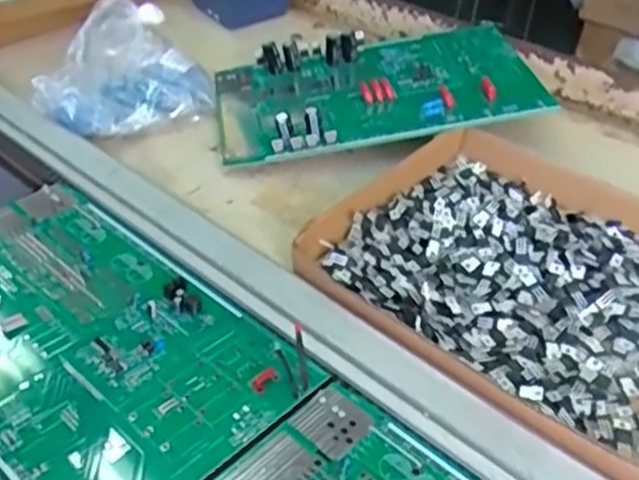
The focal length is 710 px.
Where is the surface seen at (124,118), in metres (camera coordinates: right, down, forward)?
(-0.196, -0.122, 0.700)

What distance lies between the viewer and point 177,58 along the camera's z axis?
0.75 metres

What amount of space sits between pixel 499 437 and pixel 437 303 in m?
0.11

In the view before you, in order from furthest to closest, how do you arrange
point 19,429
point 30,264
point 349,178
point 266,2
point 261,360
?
point 266,2
point 349,178
point 30,264
point 261,360
point 19,429

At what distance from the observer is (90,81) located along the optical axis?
0.71 meters

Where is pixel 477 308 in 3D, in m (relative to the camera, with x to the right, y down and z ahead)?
(0.111, 0.048, 0.508)

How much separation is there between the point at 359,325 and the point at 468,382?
0.08m

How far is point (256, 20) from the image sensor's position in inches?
37.29

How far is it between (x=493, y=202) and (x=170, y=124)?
1.067 ft

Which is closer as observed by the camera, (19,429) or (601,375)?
(19,429)

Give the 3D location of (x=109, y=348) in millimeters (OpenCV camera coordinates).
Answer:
(-140, 72, 467)

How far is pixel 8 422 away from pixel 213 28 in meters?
0.64

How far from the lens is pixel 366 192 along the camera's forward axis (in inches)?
23.21

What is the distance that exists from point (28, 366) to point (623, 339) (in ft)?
1.30

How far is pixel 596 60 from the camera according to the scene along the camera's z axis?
263.3 centimetres

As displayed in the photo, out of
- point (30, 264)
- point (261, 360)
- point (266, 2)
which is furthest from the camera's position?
point (266, 2)

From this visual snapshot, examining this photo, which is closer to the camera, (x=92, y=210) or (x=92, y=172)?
(x=92, y=210)

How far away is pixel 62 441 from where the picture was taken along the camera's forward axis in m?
0.40

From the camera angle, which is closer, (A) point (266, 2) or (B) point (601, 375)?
(B) point (601, 375)

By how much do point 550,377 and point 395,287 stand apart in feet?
0.40

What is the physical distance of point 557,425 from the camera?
0.42 m

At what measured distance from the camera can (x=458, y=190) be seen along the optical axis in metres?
0.61

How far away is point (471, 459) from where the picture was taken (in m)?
0.42
